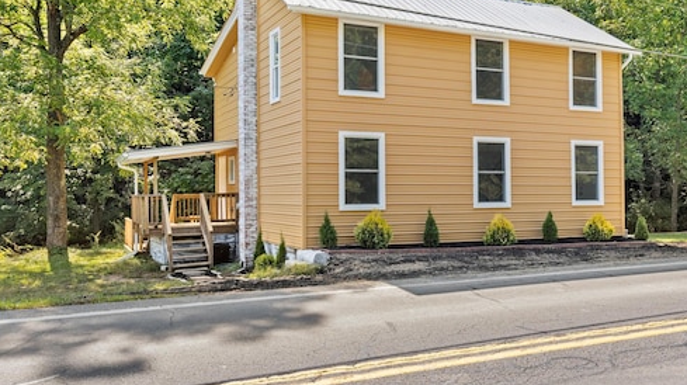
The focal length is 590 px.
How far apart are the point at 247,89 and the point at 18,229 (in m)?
12.8

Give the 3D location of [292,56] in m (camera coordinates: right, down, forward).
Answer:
(-1.15, -3.11, 13.51)

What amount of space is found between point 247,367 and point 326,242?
783cm

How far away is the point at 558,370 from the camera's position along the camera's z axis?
4.73 metres

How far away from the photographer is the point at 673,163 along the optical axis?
2159 cm

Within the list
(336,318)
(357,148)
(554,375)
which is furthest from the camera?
(357,148)

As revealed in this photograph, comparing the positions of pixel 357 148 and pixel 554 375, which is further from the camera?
pixel 357 148

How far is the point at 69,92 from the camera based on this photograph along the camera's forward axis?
16390 millimetres

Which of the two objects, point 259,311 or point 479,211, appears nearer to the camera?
point 259,311

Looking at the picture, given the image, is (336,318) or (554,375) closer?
(554,375)

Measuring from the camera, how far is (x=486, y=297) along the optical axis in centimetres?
787

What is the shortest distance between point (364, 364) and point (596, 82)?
13.8 meters

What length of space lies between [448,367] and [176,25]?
16410mm

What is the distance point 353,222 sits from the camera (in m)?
13.3

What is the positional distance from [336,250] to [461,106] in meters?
4.97

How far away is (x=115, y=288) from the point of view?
10.1 meters

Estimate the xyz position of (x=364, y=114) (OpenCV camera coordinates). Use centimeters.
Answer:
(49, -180, 1351)

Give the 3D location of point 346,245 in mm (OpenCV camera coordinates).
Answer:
(72, 1179, 13136)

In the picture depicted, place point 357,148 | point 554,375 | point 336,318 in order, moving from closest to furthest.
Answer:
1. point 554,375
2. point 336,318
3. point 357,148

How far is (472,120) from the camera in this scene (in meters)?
14.6

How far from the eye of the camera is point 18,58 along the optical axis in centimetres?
1575

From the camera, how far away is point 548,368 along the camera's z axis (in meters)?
4.77

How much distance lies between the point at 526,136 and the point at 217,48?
10.6 metres
